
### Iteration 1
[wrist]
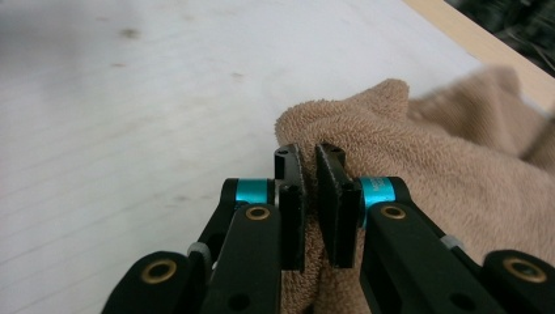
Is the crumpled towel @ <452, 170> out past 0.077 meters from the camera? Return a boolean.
True

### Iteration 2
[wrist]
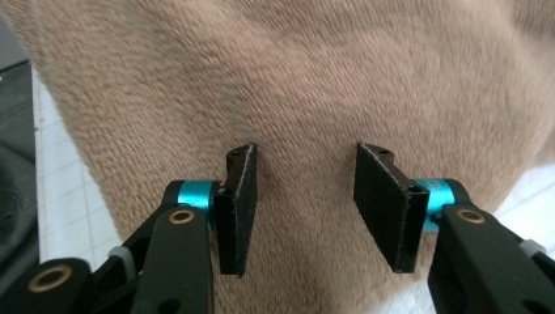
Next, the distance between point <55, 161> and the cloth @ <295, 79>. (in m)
0.153 meters

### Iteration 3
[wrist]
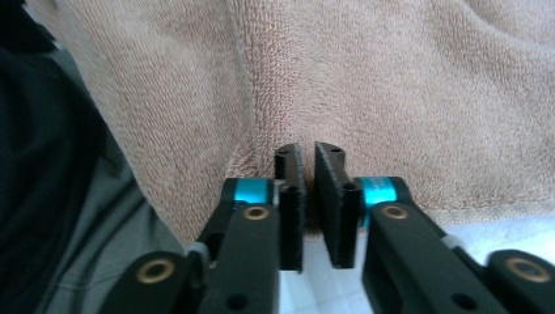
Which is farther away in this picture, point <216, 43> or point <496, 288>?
Point <216, 43>
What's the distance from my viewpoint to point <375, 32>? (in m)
0.189 meters
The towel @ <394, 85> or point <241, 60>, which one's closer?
Point <241, 60>
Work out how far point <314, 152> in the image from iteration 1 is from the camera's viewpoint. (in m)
0.133 meters
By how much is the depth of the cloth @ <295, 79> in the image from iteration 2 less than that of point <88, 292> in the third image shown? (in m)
0.122 meters

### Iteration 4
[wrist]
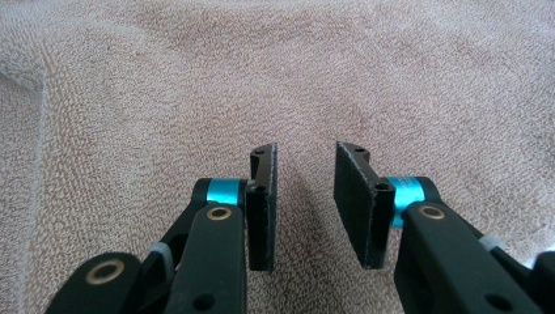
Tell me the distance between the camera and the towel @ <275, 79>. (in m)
0.178 meters
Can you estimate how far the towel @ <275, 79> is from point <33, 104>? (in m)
0.155 meters
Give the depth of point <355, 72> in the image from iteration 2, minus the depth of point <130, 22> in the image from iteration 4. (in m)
-0.058 meters
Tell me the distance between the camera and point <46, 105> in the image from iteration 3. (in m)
0.270 meters
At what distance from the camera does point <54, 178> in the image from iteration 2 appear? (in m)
0.165 meters
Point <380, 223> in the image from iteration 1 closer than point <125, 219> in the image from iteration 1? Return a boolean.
True
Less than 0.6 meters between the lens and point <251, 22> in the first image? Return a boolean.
True
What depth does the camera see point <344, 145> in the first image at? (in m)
0.142 meters
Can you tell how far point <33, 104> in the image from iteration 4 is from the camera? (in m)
0.180 meters
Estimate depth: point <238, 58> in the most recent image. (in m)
0.184 meters
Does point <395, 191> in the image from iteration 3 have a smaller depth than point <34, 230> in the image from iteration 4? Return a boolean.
True
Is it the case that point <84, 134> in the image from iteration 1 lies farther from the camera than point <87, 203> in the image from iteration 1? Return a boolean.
True
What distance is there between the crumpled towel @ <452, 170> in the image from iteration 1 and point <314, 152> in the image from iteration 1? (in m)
0.091 meters
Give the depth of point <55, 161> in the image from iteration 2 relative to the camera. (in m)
0.171 meters
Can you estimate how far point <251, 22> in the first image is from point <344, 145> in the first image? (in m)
0.292 meters
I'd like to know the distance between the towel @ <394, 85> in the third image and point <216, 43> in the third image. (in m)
0.114 meters
